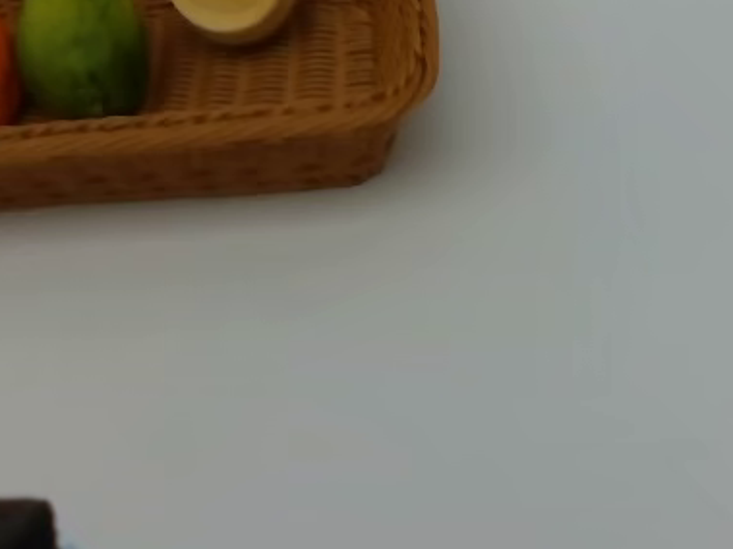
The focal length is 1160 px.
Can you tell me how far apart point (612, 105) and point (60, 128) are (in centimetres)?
26.2

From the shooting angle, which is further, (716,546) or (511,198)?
(511,198)

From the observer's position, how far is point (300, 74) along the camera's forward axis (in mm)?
596

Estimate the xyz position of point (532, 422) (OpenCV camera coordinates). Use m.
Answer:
(0.064, 0.057, 0.448)

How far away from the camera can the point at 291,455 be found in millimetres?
450

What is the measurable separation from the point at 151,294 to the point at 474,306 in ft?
0.465

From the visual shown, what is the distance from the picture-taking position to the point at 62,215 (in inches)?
21.86

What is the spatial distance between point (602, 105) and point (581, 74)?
2.8cm

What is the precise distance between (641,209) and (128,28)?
0.254 meters

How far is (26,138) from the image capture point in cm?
49.2

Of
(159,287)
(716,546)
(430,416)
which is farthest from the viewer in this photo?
(159,287)

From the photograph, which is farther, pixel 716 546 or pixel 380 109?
pixel 380 109

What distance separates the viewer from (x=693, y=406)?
44.6 cm

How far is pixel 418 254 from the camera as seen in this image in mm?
516

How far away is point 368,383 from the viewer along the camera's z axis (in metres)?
0.470

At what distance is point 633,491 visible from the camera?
0.423 m

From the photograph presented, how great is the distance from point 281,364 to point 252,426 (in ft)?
0.104

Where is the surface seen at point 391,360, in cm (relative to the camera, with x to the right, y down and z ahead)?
(1.0, 3.5, 47.6)

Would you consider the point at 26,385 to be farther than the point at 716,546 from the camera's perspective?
Yes

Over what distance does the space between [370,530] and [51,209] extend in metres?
0.237

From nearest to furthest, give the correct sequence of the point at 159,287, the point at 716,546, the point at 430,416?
the point at 716,546, the point at 430,416, the point at 159,287

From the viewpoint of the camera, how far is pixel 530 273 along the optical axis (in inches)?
19.73

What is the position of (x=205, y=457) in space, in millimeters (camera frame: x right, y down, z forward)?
(-62, 70, 454)
